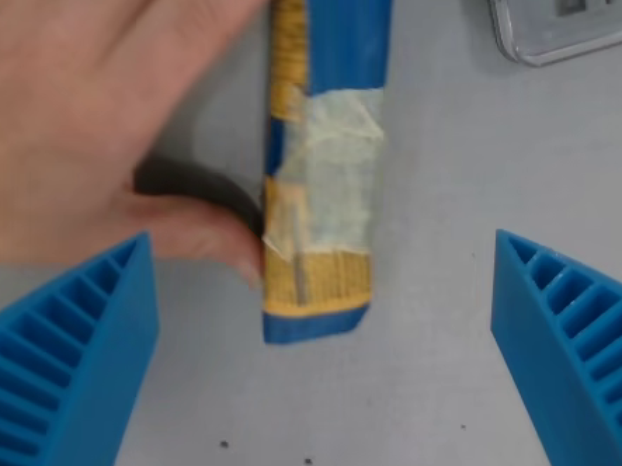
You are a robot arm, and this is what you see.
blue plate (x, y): No blue plate in view.
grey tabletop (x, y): <457, 254>
